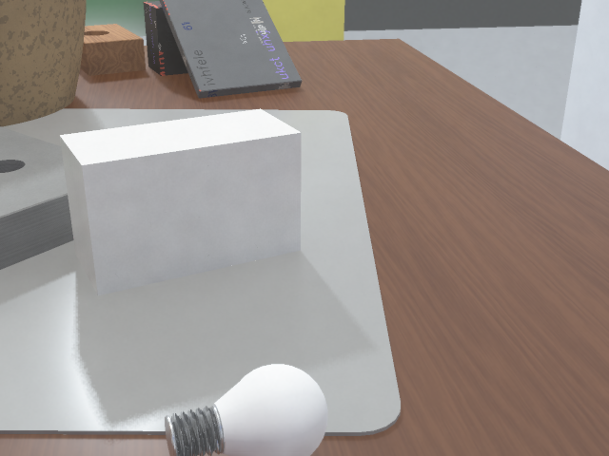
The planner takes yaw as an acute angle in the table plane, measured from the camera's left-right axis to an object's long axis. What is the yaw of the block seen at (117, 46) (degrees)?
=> 62
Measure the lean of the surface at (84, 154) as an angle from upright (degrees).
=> 90
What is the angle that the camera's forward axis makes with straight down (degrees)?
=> 65
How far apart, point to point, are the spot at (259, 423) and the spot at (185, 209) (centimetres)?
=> 11.1
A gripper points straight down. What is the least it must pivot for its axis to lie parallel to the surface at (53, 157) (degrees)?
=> 90
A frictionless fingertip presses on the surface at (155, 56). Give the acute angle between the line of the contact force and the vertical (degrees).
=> 90
